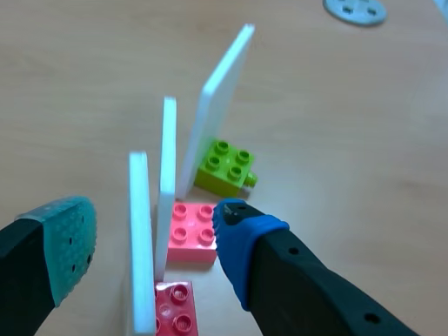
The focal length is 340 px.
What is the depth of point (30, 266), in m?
0.075
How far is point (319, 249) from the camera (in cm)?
23.7
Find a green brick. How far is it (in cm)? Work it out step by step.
Location: (224, 171)
Endpoints: (219, 194), (238, 149)
Apparent size = √((238 − 219)² + (194 − 149)²) = 49 px
Real size ≈ 3.6 cm
Depth = focal length × real size ÷ apparent size = 340 × 3.6 ÷ 49 = 25.0 cm
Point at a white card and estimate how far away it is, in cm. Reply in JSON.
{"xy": [217, 93], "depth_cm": 18.6}
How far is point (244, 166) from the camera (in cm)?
23.9
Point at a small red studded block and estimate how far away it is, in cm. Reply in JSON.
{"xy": [176, 315], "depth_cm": 18.4}
